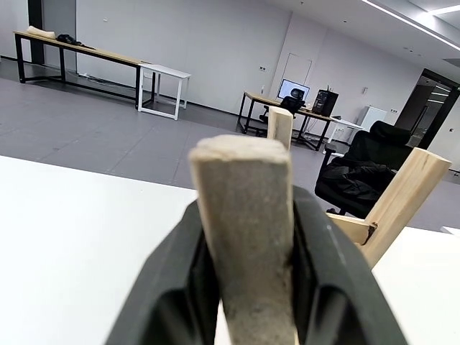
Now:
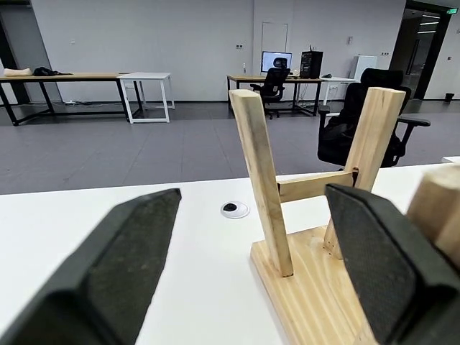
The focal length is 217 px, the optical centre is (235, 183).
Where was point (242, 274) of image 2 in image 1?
hidden
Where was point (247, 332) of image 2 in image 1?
out of view
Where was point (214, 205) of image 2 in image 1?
hidden
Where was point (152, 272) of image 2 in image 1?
on the gripper
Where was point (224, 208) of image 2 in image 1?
hidden
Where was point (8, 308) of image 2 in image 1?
out of view
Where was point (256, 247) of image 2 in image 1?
hidden
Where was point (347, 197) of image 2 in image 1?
on the gripper
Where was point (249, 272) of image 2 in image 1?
hidden
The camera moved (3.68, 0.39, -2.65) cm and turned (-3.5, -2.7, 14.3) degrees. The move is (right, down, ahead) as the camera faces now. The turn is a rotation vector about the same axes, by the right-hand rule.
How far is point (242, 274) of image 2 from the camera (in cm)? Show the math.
Same point in image 1: hidden, so can't triangulate
Estimated depth ≈ 32.0 cm
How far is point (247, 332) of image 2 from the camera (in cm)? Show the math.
Same point in image 1: out of view, so can't triangulate
Estimated depth ≈ 24.9 cm
